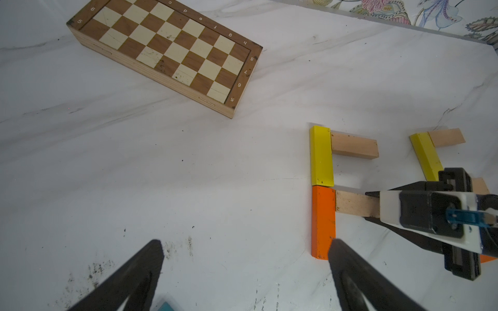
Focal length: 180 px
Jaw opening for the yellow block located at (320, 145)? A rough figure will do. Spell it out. Three centimetres.
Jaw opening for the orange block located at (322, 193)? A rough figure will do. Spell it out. Three centimetres.
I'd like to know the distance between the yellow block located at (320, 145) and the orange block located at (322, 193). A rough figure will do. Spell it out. Seven centimetres.
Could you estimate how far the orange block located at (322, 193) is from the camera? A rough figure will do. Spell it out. Twenty-five centimetres.
